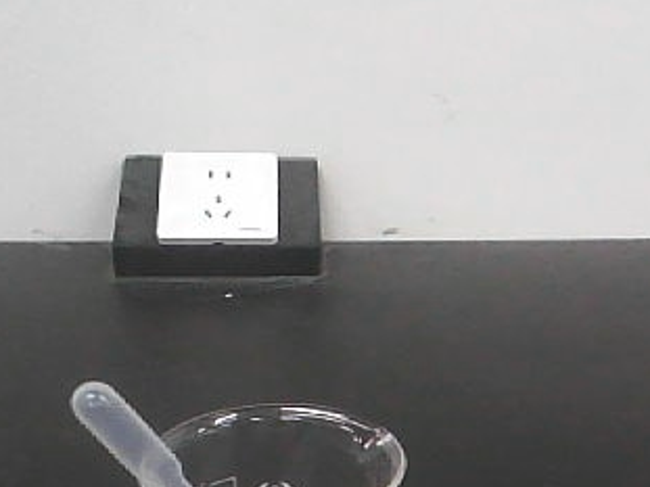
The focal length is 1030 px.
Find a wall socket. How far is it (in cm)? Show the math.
Position in the image: (218, 197)
Edges: (159, 198), (276, 198)
Apparent size = 276 - 159 = 117 px
Physical size ≈ 8.5 cm
Distance from the camera = focal length · physical size / apparent size = 1030 · 8.5 / 117 = 74.8 cm
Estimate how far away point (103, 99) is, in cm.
77.6
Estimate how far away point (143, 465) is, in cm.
28.0
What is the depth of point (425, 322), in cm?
68.0
